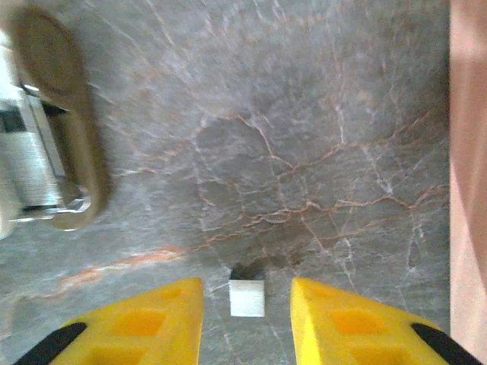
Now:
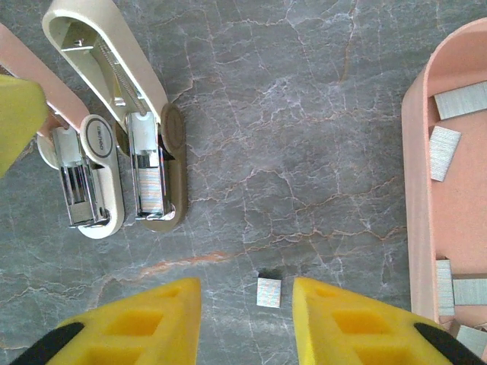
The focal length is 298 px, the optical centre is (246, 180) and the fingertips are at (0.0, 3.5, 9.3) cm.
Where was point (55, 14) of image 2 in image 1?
out of view
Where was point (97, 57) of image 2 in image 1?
out of view
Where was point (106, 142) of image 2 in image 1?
out of view
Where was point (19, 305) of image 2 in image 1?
out of view
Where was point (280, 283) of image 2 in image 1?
[263, 283]
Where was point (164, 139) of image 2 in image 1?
[26, 77]
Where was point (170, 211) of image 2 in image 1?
[78, 199]
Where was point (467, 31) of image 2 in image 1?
out of view
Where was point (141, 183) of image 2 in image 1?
[13, 159]
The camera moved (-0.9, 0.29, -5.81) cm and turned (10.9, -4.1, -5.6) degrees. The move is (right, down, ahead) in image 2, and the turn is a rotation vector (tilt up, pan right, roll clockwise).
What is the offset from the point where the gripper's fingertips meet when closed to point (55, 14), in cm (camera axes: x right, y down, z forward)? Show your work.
Match in image 1: out of view, so can't triangulate
Estimated depth ≈ 9.3 cm
Right of the camera = (x - centre x) × depth / focal length = (55 - 246) × 9.3 / 298 = -6.0 cm
Down from the camera = (y - centre y) × depth / focal length = (14 - 180) × 9.3 / 298 = -5.2 cm
Offset = (right, down, depth) - fingertips = (-6.0, -5.2, 9.3) - (0.0, 3.5, 9.3) = (-6.0, -8.7, 0.0) cm
Would the fingertips close on that exact spot? no
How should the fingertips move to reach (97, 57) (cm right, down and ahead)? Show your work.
Match in image 1: out of view, so can't triangulate
Estimated depth ≈ 11.4 cm
Right of the camera = (x - centre x) × depth / focal length = (97 - 246) × 11.4 / 298 = -5.7 cm
Down from the camera = (y - centre y) × depth / focal length = (57 - 180) × 11.4 / 298 = -4.7 cm
Offset = (right, down, depth) - fingertips = (-5.7, -4.7, 11.4) - (0.0, 3.5, 9.3) = (-5.7, -8.2, 2.1) cm
Would the fingertips close on that exact spot? no
